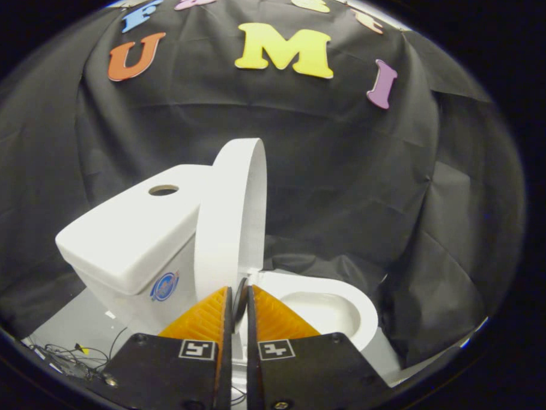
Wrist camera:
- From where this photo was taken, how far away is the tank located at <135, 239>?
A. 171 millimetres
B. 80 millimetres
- A.
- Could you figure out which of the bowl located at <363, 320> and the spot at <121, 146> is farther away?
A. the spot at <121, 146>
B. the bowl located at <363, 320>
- A.
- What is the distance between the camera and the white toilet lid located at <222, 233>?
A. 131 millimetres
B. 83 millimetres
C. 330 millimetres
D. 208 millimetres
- A.
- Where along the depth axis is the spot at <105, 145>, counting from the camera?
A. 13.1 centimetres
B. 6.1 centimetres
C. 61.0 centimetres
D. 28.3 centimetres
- C.
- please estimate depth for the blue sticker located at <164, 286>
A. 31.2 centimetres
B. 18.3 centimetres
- B.
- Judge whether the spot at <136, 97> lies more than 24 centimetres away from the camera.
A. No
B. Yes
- B.
